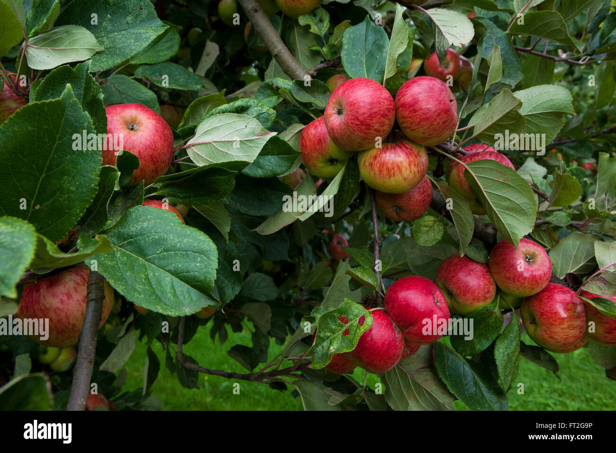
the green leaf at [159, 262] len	9 cm
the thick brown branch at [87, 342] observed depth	37 cm
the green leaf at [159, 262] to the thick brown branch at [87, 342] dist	8 cm
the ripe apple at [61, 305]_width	8 cm
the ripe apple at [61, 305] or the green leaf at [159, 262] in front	the green leaf
